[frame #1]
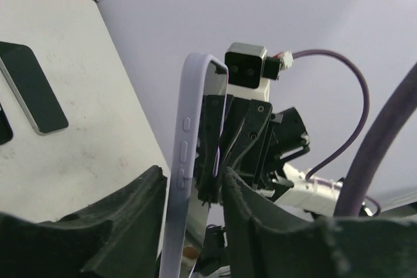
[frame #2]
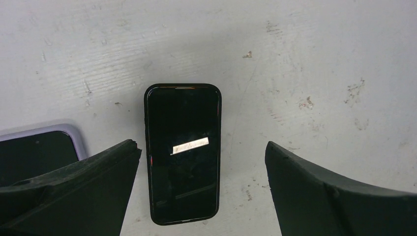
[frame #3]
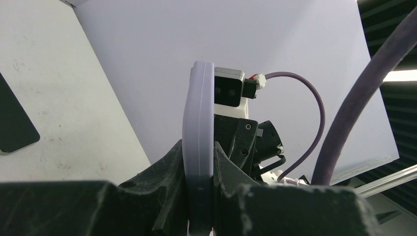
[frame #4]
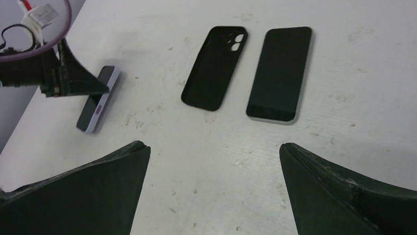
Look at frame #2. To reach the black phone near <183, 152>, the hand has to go left.
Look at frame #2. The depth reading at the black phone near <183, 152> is 8.6 inches.
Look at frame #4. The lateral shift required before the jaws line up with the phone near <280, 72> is 3.6 inches right.
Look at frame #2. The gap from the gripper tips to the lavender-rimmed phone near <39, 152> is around 5.9 inches.
